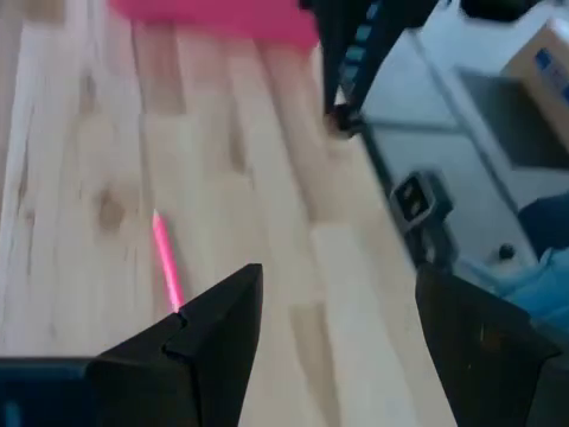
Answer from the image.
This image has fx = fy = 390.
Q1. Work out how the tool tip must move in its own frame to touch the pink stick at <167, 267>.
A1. left: 114 mm; down: 73 mm; forward: 149 mm

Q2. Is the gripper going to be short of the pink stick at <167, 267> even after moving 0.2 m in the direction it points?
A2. no

